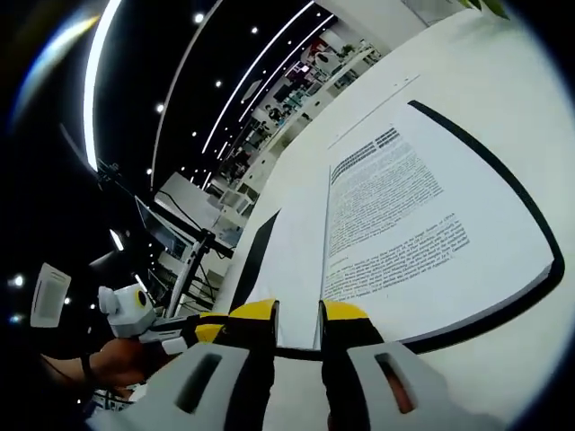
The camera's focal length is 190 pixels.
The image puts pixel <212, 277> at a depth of one hundred seventy-six centimetres.
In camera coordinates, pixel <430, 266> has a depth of ten centimetres.
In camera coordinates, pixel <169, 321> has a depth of twenty-one centimetres.
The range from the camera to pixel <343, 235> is twenty centimetres.
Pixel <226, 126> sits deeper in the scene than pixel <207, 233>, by four hundred forty-eight centimetres.
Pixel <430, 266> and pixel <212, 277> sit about one hundred ninety-eight centimetres from each other.
